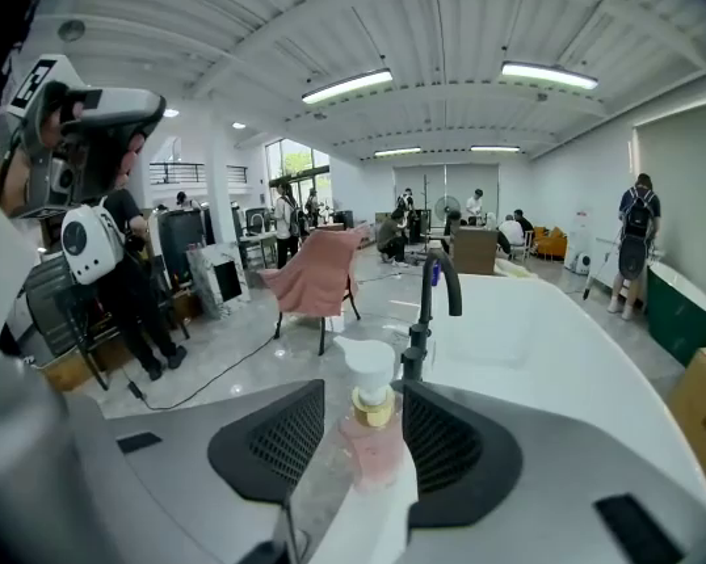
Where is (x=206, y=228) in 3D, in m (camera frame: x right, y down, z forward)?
(-2.138, -0.770, 2.512)

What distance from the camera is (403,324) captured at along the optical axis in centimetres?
170.0

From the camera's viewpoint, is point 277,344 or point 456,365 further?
point 277,344

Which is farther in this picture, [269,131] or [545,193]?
[545,193]

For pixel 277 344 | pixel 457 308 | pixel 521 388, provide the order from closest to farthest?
1. pixel 457 308
2. pixel 521 388
3. pixel 277 344

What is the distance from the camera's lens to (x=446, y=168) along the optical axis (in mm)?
4857

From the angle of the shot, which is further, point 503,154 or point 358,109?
point 503,154

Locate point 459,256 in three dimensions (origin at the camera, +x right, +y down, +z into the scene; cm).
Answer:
(119.4, -29.1, 202.3)

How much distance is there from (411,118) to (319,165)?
3.213 meters

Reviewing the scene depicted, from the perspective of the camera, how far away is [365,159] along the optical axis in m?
5.410

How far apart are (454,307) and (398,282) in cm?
242.8

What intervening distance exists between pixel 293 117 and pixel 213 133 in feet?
5.354

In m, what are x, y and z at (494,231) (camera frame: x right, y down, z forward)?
(1.490, -0.545, 1.776)

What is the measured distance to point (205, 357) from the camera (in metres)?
1.397

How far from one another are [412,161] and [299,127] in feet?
11.198

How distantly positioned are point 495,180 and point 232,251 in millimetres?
6375

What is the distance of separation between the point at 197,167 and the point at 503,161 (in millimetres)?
10155

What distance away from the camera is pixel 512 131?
9.823 feet

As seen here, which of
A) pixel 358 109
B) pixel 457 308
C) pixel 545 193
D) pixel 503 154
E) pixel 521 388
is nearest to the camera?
pixel 457 308

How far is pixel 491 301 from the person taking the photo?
86.8 cm

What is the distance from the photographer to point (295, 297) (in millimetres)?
1383

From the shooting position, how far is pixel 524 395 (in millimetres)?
713

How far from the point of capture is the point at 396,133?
389.0 centimetres
